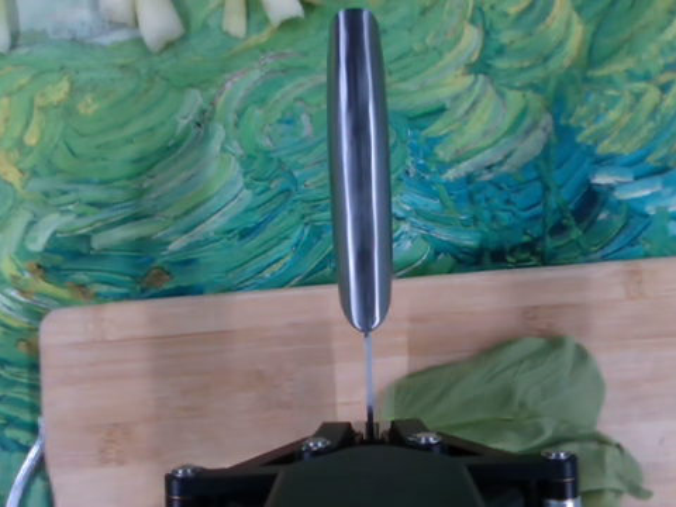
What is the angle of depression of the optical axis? 83°
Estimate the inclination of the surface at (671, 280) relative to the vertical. 89°
